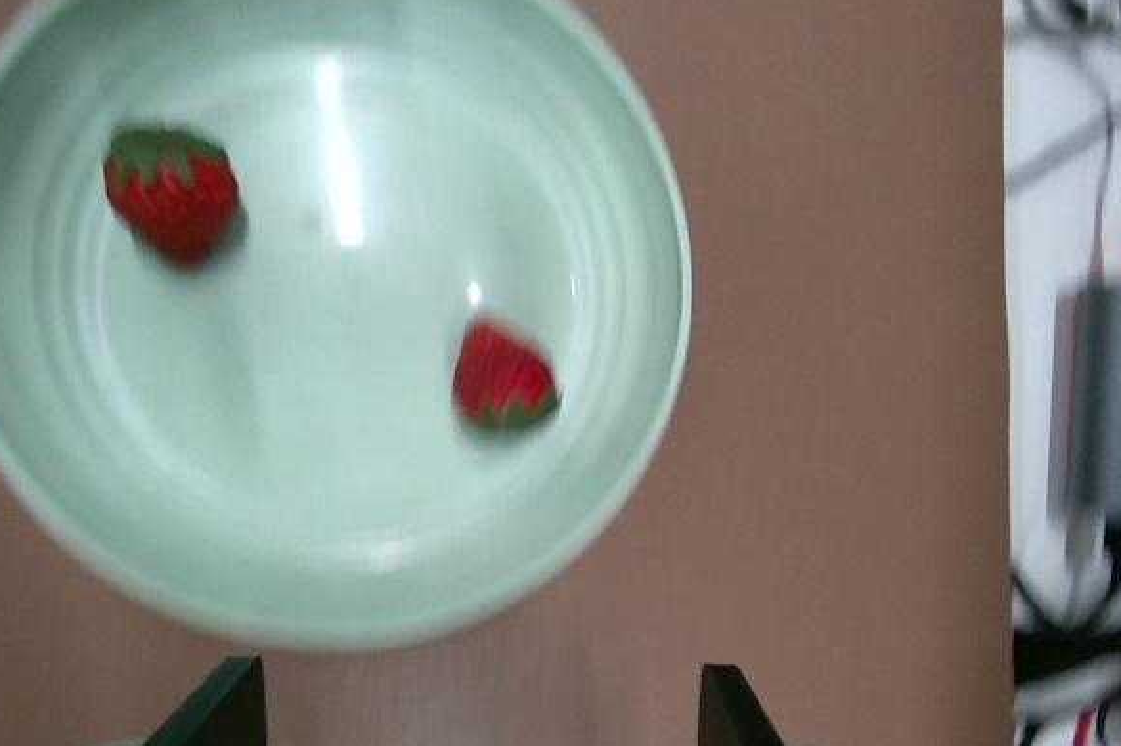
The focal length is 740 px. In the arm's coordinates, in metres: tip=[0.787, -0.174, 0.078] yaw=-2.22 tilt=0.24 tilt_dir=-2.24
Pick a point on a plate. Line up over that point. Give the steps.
Plate: at (630, 417)
Spot straight below the gripper: (450, 620)
Gap right in the image ≈ 0.059 m
Gap up in the image ≈ 0.058 m
Image right, in the arm's axes = (cos(yaw), sin(yaw)) = (cos(-2.22), sin(-2.22)) = (-0.605, -0.797)
Image up, in the arm's axes = (-sin(yaw), cos(yaw)) = (0.797, -0.605)
Move = gap right × image right + gap up × image up = 0.059 × (-0.605, -0.797) + 0.058 × (0.797, -0.605) = (0.011, -0.082) m
Goal = tip + move = (0.787, -0.174) + (0.011, -0.082) = (0.798, -0.256) m
Distance to move = √(0.011² + (-0.082)²) = 0.083 m
Already lined up (within 0.02 m)? 0.083 ≥ 0.02, so no
